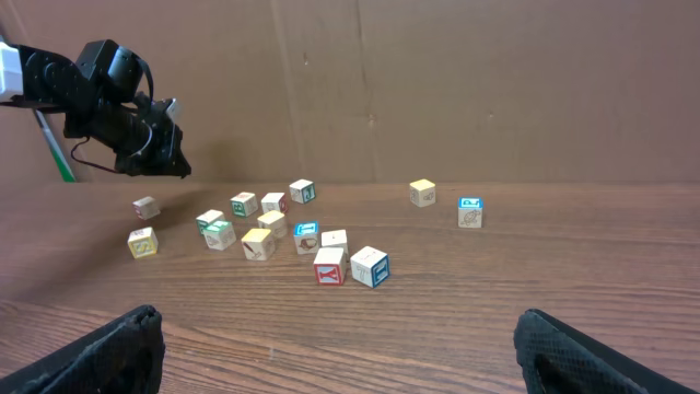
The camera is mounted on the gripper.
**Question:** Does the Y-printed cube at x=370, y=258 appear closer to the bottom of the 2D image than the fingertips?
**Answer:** No.

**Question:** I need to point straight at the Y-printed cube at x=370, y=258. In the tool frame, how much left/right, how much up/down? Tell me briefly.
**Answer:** Shift 2.4 cm to the right and 15.2 cm down.

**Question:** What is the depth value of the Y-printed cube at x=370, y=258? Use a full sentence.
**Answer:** The camera depth at the Y-printed cube at x=370, y=258 is 38.7 cm.

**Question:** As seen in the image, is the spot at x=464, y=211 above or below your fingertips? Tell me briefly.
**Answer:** The spot at x=464, y=211 appears above the fingertips in the image.

